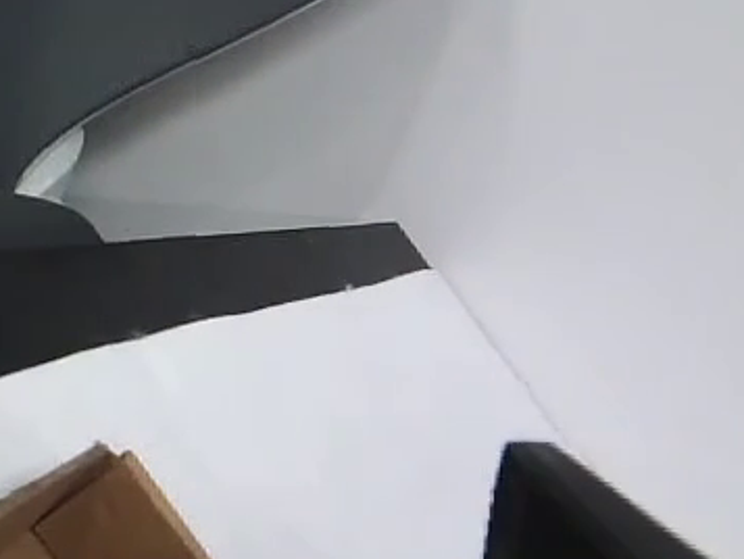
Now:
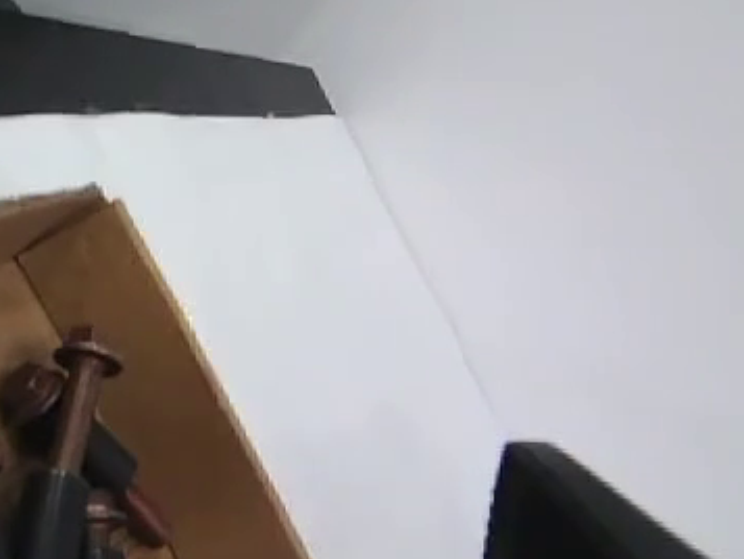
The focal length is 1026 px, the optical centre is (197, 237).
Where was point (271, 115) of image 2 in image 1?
[351, 287]
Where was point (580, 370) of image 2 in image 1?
out of view
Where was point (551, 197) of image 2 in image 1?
[681, 325]
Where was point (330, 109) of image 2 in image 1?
[423, 263]
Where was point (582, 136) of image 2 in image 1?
[703, 256]
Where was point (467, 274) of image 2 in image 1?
[605, 420]
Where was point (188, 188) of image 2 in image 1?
[256, 393]
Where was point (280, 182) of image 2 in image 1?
[368, 359]
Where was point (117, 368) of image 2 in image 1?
out of view
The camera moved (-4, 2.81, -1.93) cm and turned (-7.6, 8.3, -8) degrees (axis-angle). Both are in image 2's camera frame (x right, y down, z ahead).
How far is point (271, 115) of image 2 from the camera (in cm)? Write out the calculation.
Match in image 1: (351, 287)
Lens distortion: small
Without the rotation = (351, 287) rotated by (7.6, -8.3, 8) degrees = (203, 162)
Shift in x = 203 - 271 = -68 px
Pixels from centre = 203 - 197 = 6 px
Depth = (focal length · move right - pixels from centre · move ahead) / shift = (1026 · (-4) - 6 · (-1.93)) / (-68) = (-4104 - (-11.58)) / (-68) = -4092.42 / (-68) = 60.2 cm
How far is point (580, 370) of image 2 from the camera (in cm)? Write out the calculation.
Match in image 1: out of view, so can't triangulate
Depth by eye ≈ 69.7 cm
